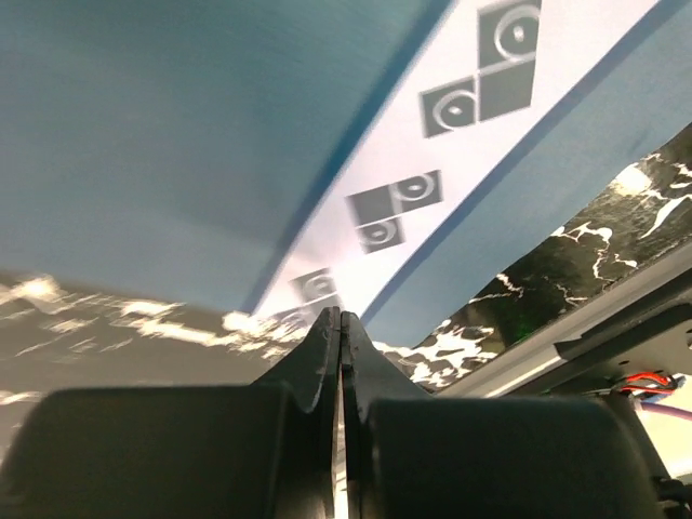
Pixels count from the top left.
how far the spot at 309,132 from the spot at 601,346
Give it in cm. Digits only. 23.8
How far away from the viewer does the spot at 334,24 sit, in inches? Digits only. 3.8
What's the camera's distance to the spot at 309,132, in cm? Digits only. 11.9
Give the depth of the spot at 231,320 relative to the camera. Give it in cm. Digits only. 19.2
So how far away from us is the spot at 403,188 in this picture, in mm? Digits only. 139
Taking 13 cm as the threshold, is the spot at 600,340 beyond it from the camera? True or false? True
